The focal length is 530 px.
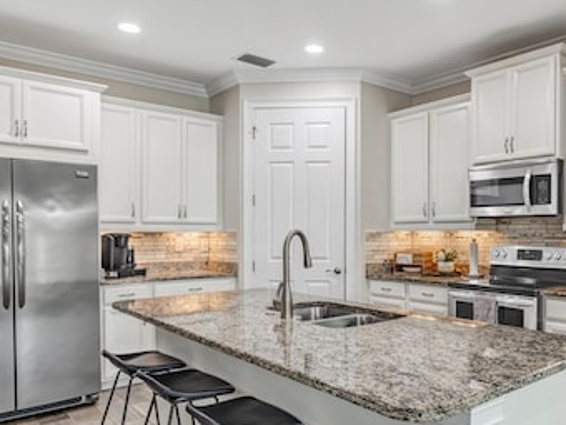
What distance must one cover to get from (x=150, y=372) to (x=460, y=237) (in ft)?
10.3

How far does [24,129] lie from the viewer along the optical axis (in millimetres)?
4065

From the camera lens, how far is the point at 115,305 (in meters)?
3.01

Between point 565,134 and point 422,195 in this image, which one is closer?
point 565,134

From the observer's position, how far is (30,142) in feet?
13.4

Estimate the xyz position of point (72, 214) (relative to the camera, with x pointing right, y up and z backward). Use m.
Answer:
(-1.45, -0.02, -4.07)

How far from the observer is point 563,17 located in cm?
336

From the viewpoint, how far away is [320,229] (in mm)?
4784

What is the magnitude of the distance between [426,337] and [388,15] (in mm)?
2464

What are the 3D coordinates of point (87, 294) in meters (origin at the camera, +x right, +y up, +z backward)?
(-1.37, -0.60, -4.12)

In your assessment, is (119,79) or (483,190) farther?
(119,79)

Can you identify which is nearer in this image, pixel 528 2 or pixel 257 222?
pixel 528 2

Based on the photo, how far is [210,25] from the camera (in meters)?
3.94

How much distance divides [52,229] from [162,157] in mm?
1306

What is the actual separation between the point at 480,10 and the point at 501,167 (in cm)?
112

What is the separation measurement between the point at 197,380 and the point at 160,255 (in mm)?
3121

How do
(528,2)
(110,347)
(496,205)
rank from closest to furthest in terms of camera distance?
1. (528,2)
2. (496,205)
3. (110,347)

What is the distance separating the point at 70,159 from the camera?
425 cm

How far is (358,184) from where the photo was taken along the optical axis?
4.70 metres

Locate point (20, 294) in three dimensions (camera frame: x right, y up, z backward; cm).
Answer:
(-170, -55, -388)

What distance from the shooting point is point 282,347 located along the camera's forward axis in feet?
6.08

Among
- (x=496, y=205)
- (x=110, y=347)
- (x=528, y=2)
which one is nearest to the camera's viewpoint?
(x=528, y=2)

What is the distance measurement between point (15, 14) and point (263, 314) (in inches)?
109
